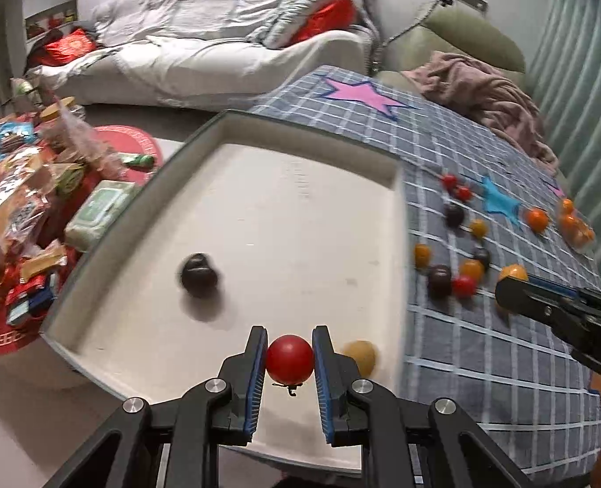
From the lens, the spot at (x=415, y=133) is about 0.402 m away.
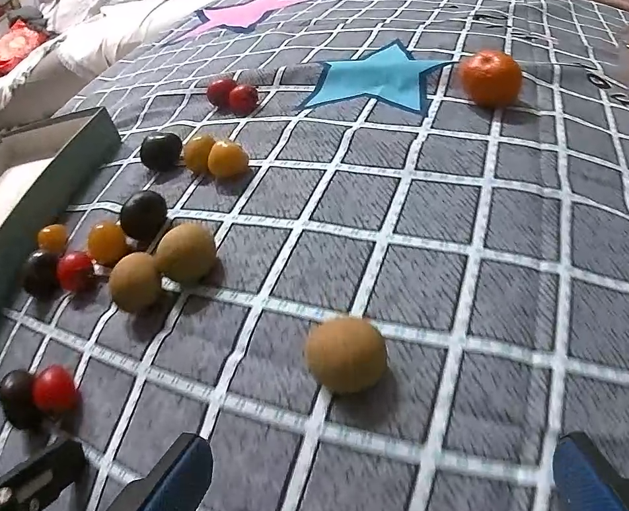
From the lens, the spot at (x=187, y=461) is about 0.091 m away.
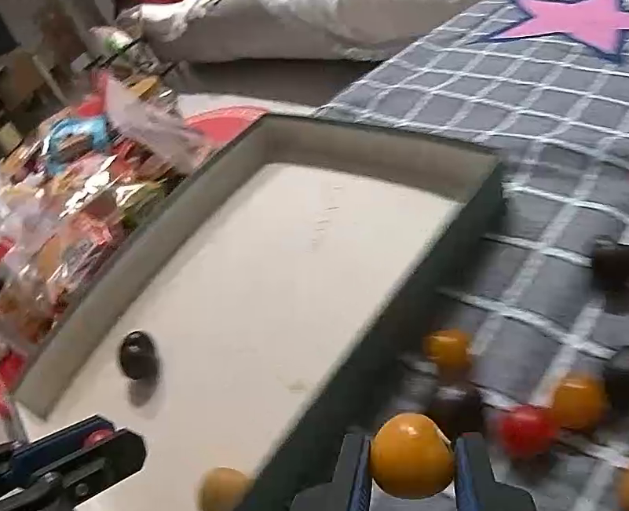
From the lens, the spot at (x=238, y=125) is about 0.944 m away.
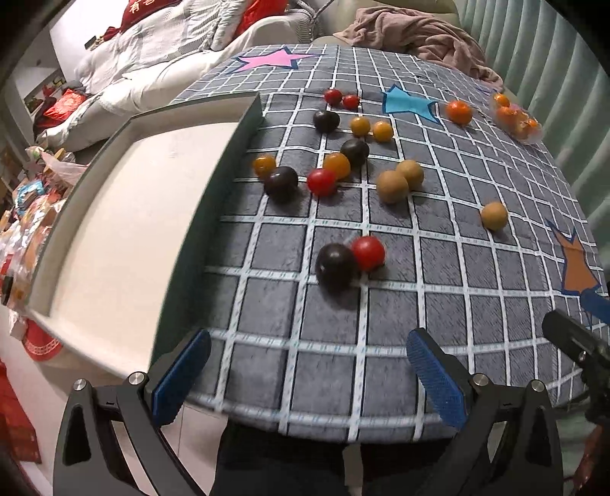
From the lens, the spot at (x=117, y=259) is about 0.150 m away.
